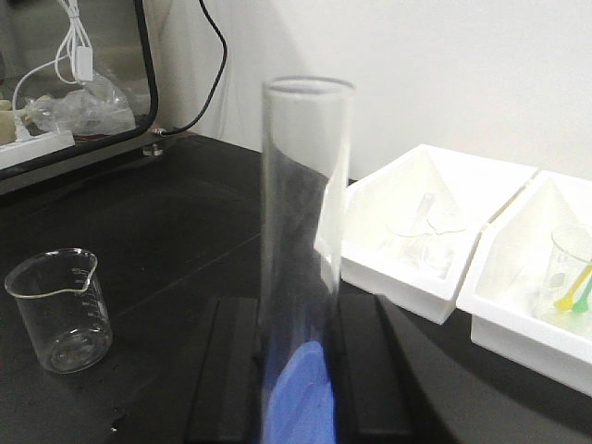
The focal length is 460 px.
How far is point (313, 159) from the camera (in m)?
0.092
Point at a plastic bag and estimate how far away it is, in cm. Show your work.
Pixel: (95, 110)
Opposite edges: (47, 131), (125, 95)
Span in the image = √((125 − 47)² + (131 − 95)²) = 86 px
True span ≈ 15.3 cm
Distance from the camera = focal length × true span ÷ span in the image = 460 × 15.3 ÷ 86 = 81.8 cm
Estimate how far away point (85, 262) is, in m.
0.456
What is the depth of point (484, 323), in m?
0.427
